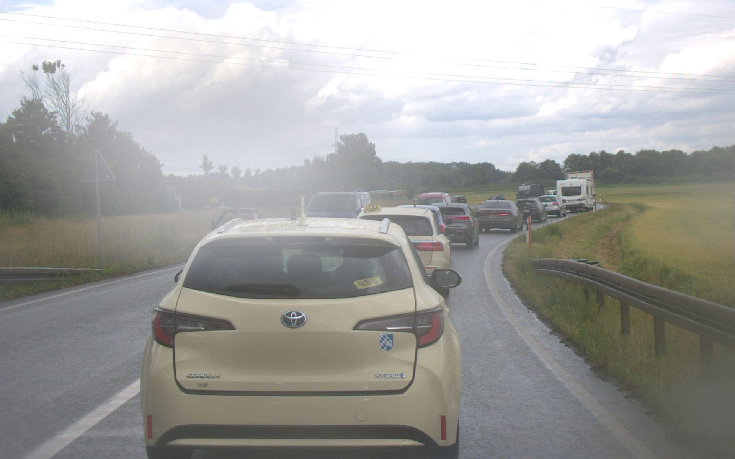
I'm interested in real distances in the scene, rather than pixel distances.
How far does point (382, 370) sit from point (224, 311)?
0.83m

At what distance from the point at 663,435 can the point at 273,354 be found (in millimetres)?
3579

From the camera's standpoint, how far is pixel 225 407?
20.8 ft

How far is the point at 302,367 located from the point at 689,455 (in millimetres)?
2979

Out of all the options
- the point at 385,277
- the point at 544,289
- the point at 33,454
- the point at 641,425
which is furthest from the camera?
the point at 544,289

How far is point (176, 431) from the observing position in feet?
20.9

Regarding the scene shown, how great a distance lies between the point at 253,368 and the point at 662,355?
718 centimetres

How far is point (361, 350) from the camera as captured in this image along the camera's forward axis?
6.37 metres

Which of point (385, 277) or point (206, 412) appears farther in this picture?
point (385, 277)

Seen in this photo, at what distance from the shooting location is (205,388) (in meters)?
6.43

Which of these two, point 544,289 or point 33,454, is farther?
point 544,289

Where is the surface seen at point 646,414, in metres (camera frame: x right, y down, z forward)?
(2.15, 1.44, 10.00)

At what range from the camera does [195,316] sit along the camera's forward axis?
6552 millimetres

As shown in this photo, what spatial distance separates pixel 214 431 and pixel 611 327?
382 inches

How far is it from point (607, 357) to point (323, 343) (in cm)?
677

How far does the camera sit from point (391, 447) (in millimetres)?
6447

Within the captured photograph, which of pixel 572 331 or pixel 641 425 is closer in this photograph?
pixel 641 425

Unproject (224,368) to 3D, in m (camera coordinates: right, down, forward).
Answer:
(-0.69, 0.70, 6.43)

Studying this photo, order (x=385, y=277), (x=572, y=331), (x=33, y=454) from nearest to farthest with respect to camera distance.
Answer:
(x=385, y=277) < (x=33, y=454) < (x=572, y=331)

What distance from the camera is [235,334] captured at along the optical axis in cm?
642

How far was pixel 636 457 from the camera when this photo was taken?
811 cm

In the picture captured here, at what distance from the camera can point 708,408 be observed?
357 inches

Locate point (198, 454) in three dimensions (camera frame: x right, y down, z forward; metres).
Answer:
(-0.82, 1.13, 6.50)
